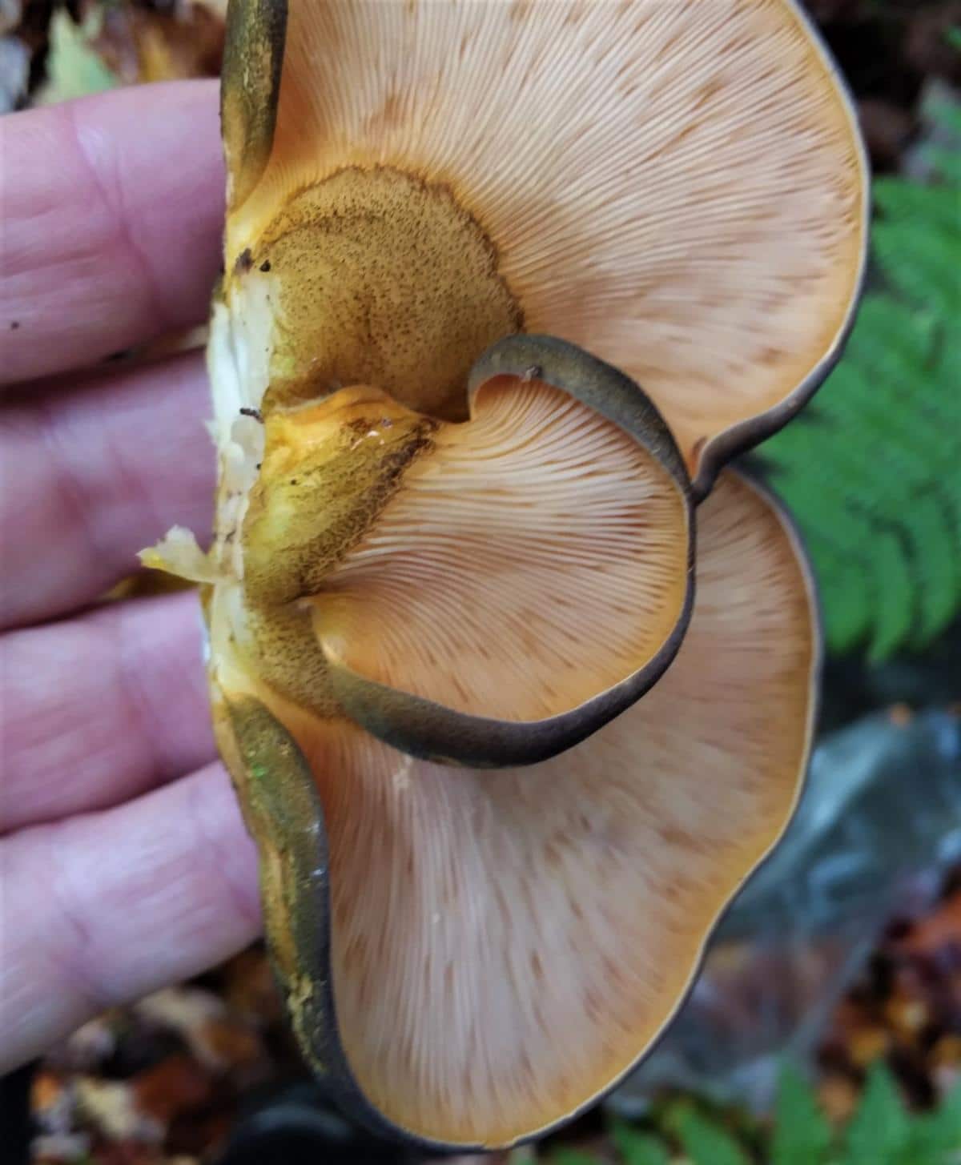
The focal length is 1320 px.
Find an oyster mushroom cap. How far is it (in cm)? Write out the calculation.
Position in the image: (532, 862)
Edges: (303, 1044), (815, 629)
Apparent size = √((815 − 303)² + (1044 − 629)²) = 659 px
True size ≈ 4.6 cm
Depth = focal length × true size / apparent size = 1320 × 4.6 / 659 = 9.2 cm
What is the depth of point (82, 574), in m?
0.125
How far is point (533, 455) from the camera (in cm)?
7.7
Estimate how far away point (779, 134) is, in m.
0.081
